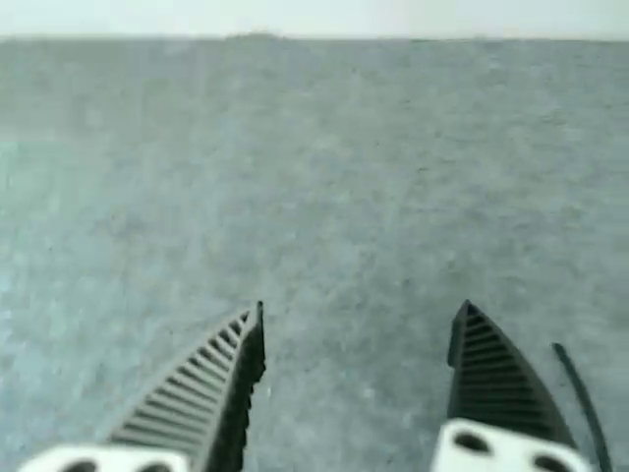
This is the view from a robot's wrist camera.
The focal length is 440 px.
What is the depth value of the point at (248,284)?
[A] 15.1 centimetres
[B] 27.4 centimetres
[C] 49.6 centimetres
B
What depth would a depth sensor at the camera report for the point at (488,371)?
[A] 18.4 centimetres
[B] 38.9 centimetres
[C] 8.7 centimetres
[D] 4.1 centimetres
C
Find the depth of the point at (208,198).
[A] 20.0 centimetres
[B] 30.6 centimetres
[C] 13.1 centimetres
B
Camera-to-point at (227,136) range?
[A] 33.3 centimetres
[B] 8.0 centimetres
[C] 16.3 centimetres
A
